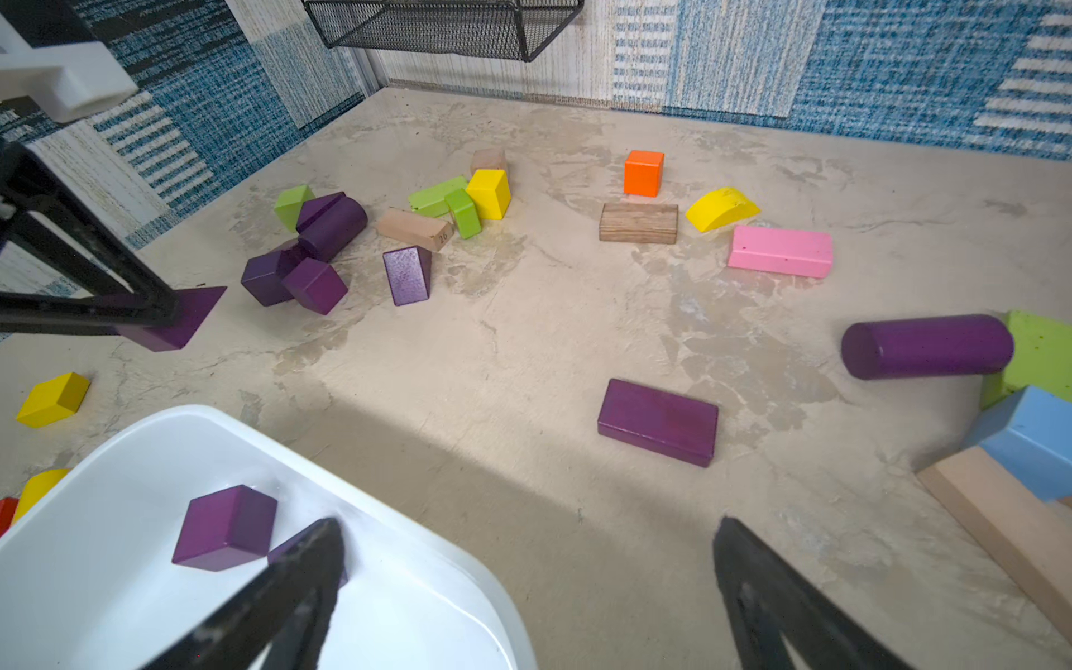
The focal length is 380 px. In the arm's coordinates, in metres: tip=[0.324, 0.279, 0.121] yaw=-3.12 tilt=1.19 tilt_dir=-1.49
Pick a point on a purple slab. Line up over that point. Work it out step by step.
Purple slab: at (660, 422)
Going straight down, the gripper lands at: (567, 612)
Offset right in the image: about 0.057 m
Offset up in the image: about 0.077 m
Image right, in the arm's axes = (cos(yaw), sin(yaw)) = (cos(-3.12), sin(-3.12)) = (-1.000, -0.022)
Image up, in the arm's axes = (-sin(yaw), cos(yaw)) = (0.022, -1.000)
Move = offset right * image right + offset up * image up = 0.057 * (-1.000, -0.022) + 0.077 * (0.022, -1.000) = (-0.055, -0.078) m
New position = tip + move = (0.324, 0.279) + (-0.055, -0.078) = (0.269, 0.201) m
Length of the move = sqrt((-0.055)^2 + (-0.078)^2) = 0.095 m
Lined up before the move (within 0.02 m)? 0.095 >= 0.02, so no
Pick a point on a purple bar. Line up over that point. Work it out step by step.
Purple bar: at (407, 263)
Going straight down, the gripper lands at: (567, 612)
Offset right in the image: about -0.111 m
Offset up in the image: about 0.212 m
Image right, in the arm's axes = (cos(yaw), sin(yaw)) = (cos(-3.12), sin(-3.12)) = (-1.000, -0.022)
Image up, in the arm's axes = (-sin(yaw), cos(yaw)) = (0.022, -1.000)
Move = offset right * image right + offset up * image up = -0.111 * (-1.000, -0.022) + 0.212 * (0.022, -1.000) = (0.116, -0.210) m
New position = tip + move = (0.324, 0.279) + (0.116, -0.210) = (0.440, 0.069) m
Length of the move = sqrt(0.116^2 + (-0.210)^2) = 0.240 m
Lined up before the move (within 0.02 m)? 0.240 >= 0.02, so no
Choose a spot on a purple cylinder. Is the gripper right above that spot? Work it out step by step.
Purple cylinder: at (943, 345)
Going straight down, the gripper lands at: (567, 612)
Offset right in the image: about 0.200 m
Offset up in the image: about 0.099 m
Image right, in the arm's axes = (cos(yaw), sin(yaw)) = (cos(-3.12), sin(-3.12)) = (-1.000, -0.022)
Image up, in the arm's axes = (-sin(yaw), cos(yaw)) = (0.022, -1.000)
Move = offset right * image right + offset up * image up = 0.200 * (-1.000, -0.022) + 0.099 * (0.022, -1.000) = (-0.198, -0.103) m
New position = tip + move = (0.324, 0.279) + (-0.198, -0.103) = (0.126, 0.176) m
Length of the move = sqrt((-0.198)^2 + (-0.103)^2) = 0.223 m
Lined up (within 0.02 m)? 0.223 >= 0.02, so no
